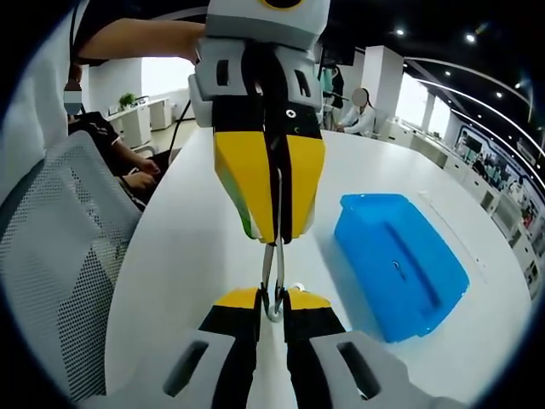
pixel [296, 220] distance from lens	7 cm
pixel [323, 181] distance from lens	32 cm
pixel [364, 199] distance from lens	20 cm
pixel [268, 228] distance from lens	7 cm
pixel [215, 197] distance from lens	25 cm
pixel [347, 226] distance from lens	18 cm
